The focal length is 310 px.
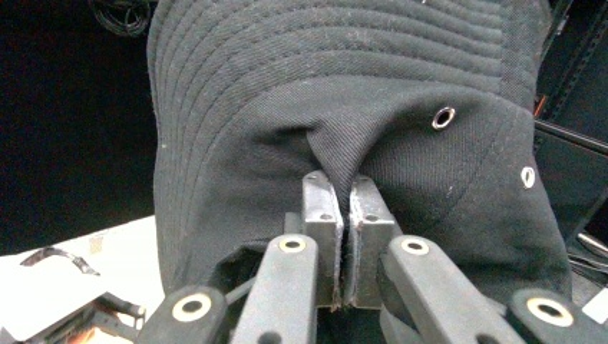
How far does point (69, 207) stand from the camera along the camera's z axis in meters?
1.056

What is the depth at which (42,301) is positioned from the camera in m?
0.246

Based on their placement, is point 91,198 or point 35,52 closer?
point 35,52

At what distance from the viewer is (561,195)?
1309 mm

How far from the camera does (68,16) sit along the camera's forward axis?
832mm

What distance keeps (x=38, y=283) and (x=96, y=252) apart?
0.322 m

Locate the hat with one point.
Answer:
(344, 108)

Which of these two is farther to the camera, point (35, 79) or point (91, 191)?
point (91, 191)

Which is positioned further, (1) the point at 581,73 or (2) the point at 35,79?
(1) the point at 581,73

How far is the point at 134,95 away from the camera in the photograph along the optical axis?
3.344 ft

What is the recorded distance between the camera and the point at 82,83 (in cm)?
92.4

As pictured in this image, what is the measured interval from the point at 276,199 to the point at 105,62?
1062 millimetres

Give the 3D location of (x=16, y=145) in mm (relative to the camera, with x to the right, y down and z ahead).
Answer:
(-830, -76, 896)

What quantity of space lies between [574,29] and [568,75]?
204 millimetres

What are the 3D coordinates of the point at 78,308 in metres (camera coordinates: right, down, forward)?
(-0.194, 0.118, 0.267)

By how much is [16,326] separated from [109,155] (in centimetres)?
95.5

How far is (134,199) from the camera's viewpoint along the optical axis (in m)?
1.186

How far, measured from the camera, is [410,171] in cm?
11.8
